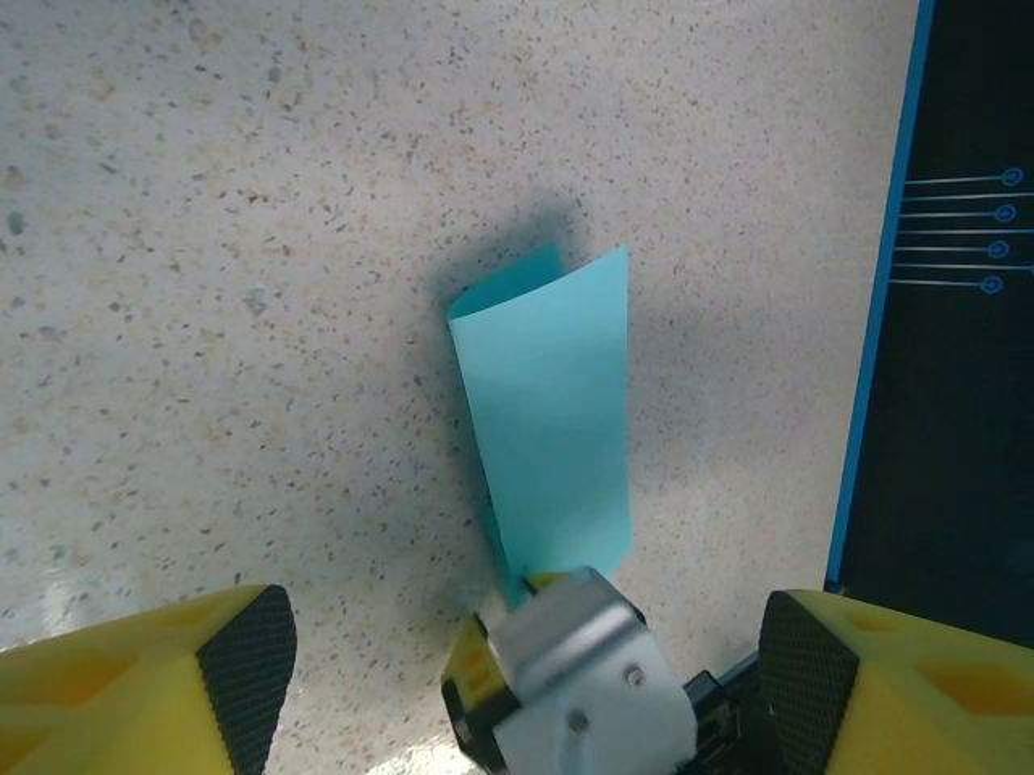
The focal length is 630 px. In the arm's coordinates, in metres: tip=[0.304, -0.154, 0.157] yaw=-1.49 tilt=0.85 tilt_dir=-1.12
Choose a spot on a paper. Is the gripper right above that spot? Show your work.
Paper: pixel (540, 331)
Where the gripper would land: (182, 435)
Offset right in the picture ≈ 0.137 m
Offset up in the picture ≈ 0.022 m
Picture right, in the arm's axes = (cos(yaw), sin(yaw)) = (cos(-1.49), sin(-1.49)) = (0.081, -0.997)
Picture up, in the arm's axes = (-sin(yaw), cos(yaw)) = (0.997, 0.081)
Move = offset right × picture right + offset up × picture up = 0.137 × (0.081, -0.997) + 0.022 × (0.997, 0.081) = (0.033, -0.135) m
Goal = tip + move = (0.304, -0.154) + (0.033, -0.135) = (0.337, -0.289) m
Length of the move = √(0.033² + (-0.135)²) = 0.139 m
Lined up (within 0.02 m)? 0.139 ≥ 0.02, so no
